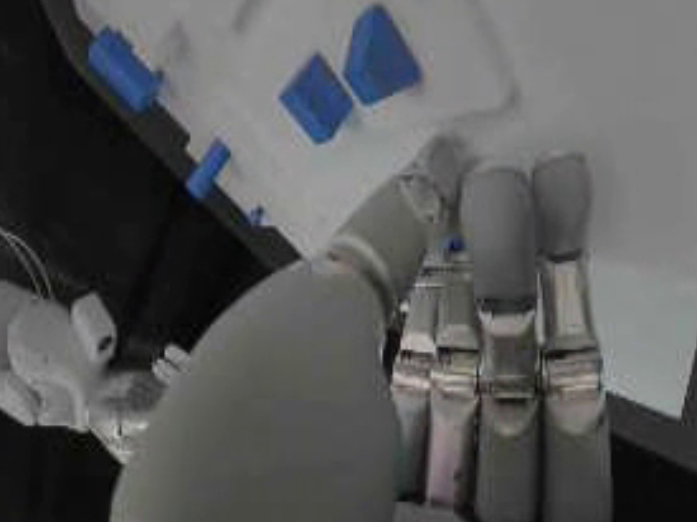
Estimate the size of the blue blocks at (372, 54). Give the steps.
Physical size ≈ 2.0 cm
Edge pixels: (355, 22), (394, 95)
Size in pixels = √((394 - 355)² + (95 - 22)²) = 83 px
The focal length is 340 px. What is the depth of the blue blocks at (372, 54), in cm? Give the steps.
Depth = focal length · physical size / size in pixels = 340 · 2.0 / 83 = 8.2 cm
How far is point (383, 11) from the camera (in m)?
0.082
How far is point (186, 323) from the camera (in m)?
1.227
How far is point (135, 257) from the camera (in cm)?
93.2
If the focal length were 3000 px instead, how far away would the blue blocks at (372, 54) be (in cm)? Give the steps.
Depth = focal length · physical size / size in pixels = 3000 · 2.0 / 83 = 72.3 cm
